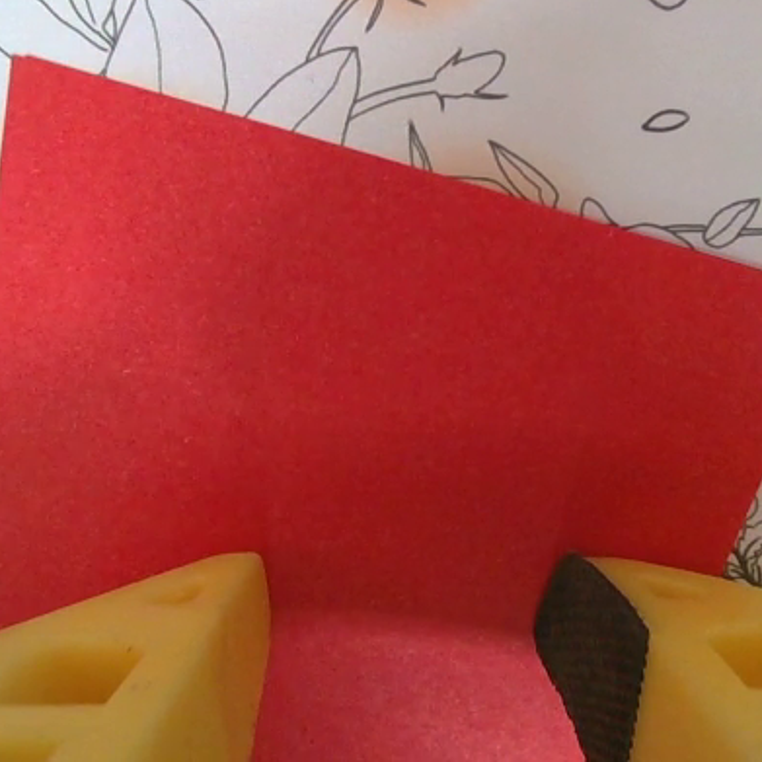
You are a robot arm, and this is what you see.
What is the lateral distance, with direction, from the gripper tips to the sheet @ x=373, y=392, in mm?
Left by 6 millimetres
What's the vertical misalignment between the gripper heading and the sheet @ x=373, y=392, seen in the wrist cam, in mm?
Up by 25 millimetres
